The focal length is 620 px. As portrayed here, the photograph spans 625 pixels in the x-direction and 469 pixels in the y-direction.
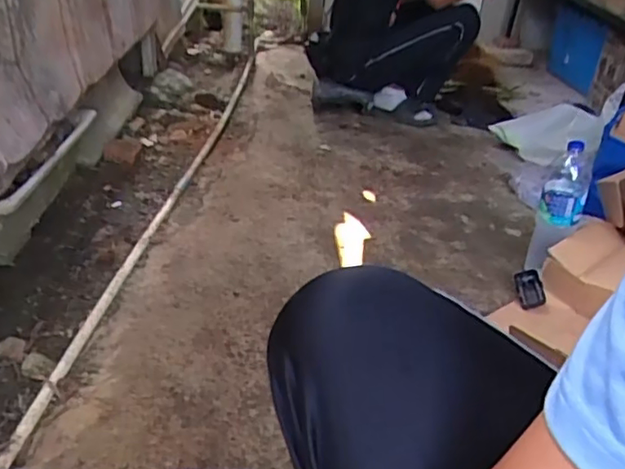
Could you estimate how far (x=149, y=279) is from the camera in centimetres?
121.1

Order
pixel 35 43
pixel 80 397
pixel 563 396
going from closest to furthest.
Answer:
pixel 563 396, pixel 80 397, pixel 35 43

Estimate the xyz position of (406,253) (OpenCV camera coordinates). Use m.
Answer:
(0.204, 0.041, 1.344)

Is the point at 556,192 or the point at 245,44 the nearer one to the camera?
the point at 556,192

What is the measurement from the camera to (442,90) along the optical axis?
2050mm

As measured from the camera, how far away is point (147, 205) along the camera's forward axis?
1.44m

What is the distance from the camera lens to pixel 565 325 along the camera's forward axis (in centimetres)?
117.3

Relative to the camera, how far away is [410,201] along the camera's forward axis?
1533 millimetres

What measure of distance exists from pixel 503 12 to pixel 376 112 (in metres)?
0.76

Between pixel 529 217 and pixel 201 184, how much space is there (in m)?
0.81

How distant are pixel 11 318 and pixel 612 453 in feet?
3.42

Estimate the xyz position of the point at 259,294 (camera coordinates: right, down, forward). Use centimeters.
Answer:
(-10.2, 11.5, 118.8)

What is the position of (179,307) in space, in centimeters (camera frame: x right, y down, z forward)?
(-25.0, 13.6, 114.9)

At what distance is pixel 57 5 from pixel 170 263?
560 millimetres

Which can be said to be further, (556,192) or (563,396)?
(556,192)

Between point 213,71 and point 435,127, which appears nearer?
point 435,127

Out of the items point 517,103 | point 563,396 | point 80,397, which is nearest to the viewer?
point 563,396

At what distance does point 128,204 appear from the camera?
4.726 feet

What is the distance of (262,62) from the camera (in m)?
2.41

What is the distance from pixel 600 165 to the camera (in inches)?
55.51

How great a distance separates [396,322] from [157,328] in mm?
747

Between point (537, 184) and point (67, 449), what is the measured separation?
125.1 centimetres

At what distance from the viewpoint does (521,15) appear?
239.6 cm
